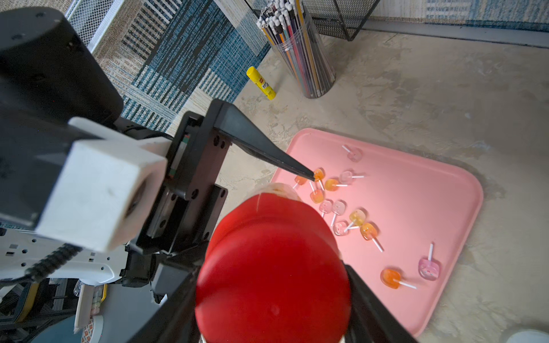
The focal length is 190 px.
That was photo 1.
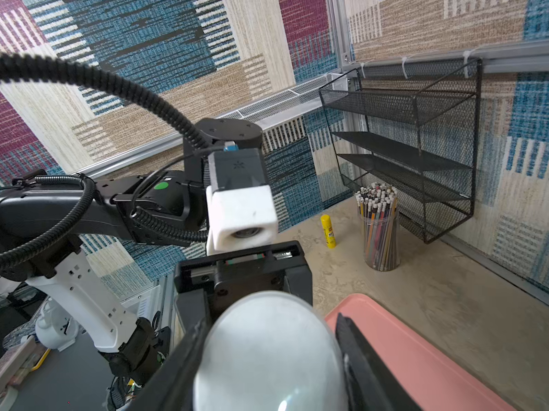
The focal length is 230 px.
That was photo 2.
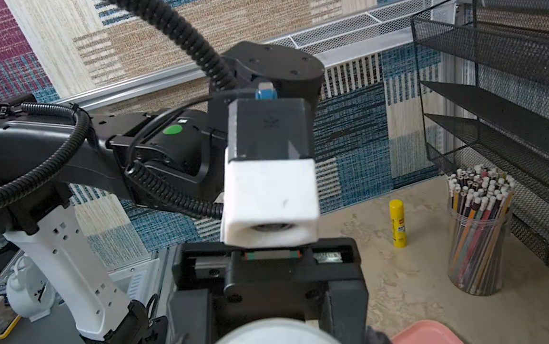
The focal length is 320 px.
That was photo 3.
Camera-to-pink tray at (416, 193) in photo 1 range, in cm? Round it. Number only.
28
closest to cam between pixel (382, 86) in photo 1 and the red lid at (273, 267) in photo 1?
red lid at (273, 267) in photo 1
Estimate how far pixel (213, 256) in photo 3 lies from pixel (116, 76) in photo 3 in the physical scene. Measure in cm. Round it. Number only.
60
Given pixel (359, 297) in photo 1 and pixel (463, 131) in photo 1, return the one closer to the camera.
pixel (359, 297) in photo 1
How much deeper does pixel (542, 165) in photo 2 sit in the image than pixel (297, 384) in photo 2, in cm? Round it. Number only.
30
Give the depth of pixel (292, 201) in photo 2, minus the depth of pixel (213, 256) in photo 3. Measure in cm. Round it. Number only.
67
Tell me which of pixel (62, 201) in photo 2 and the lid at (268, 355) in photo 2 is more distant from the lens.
pixel (62, 201) in photo 2
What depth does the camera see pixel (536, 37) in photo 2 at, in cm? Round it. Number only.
32
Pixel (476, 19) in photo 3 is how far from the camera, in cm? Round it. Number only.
59
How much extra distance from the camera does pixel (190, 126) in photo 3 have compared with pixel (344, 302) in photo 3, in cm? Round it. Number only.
11
